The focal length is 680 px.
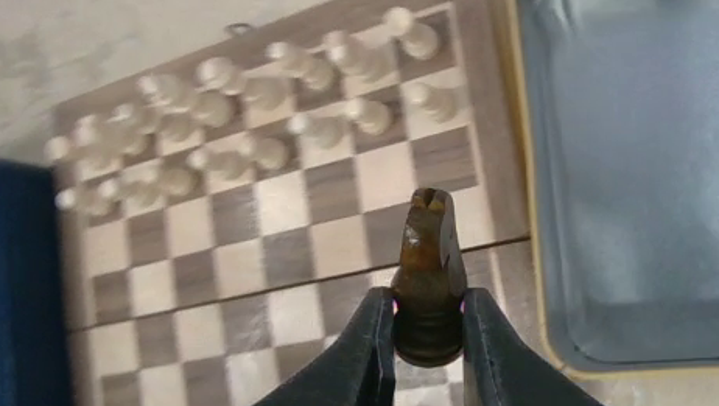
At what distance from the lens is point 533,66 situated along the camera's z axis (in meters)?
0.30

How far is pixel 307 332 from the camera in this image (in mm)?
345

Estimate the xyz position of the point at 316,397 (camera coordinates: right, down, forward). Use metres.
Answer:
(-0.005, 0.025, 0.085)

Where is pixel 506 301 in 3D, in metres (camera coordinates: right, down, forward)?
(0.066, 0.044, 0.298)

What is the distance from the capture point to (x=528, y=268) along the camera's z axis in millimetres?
296

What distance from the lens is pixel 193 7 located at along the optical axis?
17.31 inches

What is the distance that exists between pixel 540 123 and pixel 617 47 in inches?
2.21

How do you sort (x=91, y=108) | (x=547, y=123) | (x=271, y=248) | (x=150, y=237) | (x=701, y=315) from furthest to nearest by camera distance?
(x=91, y=108) → (x=150, y=237) → (x=271, y=248) → (x=547, y=123) → (x=701, y=315)

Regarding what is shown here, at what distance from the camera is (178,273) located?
38.8cm

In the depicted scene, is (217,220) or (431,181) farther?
(217,220)

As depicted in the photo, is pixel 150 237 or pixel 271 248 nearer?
pixel 271 248

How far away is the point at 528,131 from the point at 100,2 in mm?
334

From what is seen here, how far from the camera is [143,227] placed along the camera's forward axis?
1.323ft

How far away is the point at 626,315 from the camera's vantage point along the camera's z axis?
0.29 meters

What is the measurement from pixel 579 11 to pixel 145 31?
278mm

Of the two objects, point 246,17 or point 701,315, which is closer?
point 701,315

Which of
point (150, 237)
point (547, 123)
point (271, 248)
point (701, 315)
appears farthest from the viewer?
point (150, 237)

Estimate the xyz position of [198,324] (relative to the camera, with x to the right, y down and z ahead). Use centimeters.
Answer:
(-8.6, 6.6, 37.7)

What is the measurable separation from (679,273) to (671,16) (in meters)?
0.12

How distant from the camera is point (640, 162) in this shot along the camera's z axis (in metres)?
0.30

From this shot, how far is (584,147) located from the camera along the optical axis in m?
0.31

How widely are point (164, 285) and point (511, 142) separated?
0.21 m

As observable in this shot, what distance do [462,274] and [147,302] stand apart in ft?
0.97
